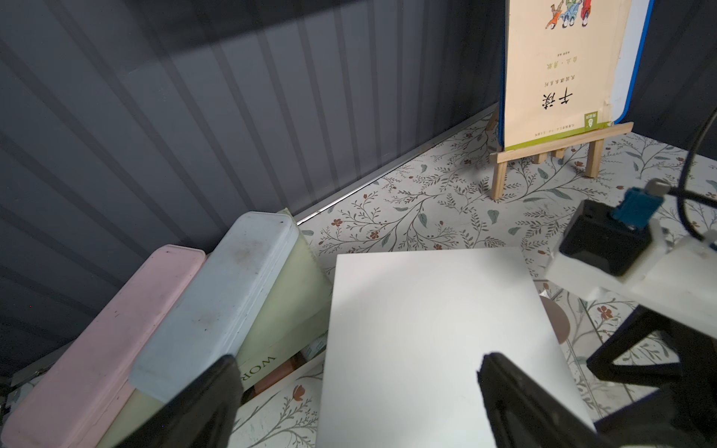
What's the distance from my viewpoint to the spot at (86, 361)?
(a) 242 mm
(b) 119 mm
a
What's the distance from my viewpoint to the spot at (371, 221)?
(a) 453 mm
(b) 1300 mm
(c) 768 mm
a
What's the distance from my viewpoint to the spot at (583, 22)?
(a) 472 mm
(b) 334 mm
b
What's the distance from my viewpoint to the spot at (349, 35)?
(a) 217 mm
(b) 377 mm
b
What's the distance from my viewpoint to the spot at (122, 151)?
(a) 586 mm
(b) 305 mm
b
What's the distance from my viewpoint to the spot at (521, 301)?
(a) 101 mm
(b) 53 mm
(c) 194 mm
c
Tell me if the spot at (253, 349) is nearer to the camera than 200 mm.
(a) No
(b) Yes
a
